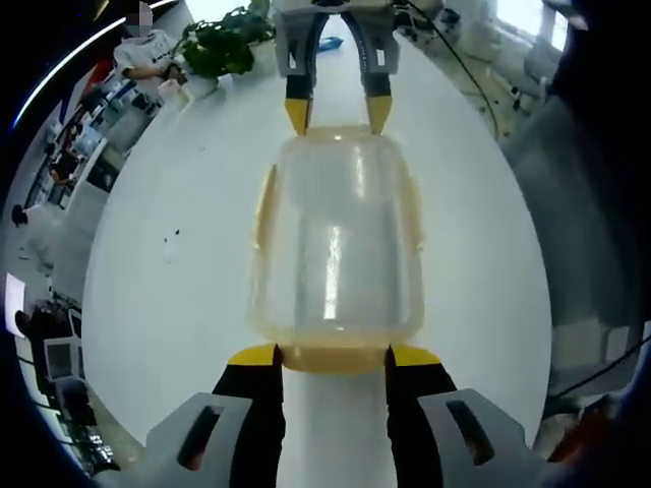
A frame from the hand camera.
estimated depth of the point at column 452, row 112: 319 mm
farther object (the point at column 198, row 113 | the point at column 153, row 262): The point at column 198, row 113
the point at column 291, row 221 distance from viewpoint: 221 mm
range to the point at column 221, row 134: 395 mm
